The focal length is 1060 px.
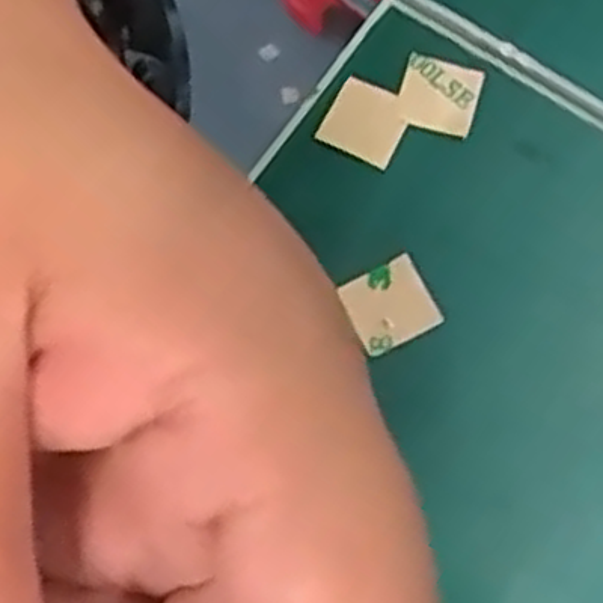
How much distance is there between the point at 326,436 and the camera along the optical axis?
0.123 metres

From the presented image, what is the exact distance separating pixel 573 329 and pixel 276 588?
92 mm

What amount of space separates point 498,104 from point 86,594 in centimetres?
12.0

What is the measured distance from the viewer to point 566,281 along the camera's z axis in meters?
0.192

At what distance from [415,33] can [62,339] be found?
119mm

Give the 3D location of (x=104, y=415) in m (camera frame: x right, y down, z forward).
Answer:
(-0.023, 0.014, 0.130)

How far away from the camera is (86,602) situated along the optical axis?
0.155m

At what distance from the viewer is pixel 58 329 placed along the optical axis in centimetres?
12.7

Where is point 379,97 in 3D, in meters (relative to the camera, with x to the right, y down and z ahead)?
(0.016, -0.041, 0.210)

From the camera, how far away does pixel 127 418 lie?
5.07 inches

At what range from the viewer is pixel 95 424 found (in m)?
0.131

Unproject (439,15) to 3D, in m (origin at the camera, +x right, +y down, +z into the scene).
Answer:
(0.028, -0.058, 0.213)

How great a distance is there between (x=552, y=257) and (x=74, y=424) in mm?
100

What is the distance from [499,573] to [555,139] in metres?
0.084

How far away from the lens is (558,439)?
7.35 inches

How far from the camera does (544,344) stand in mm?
190

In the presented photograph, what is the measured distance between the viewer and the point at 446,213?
0.658 ft
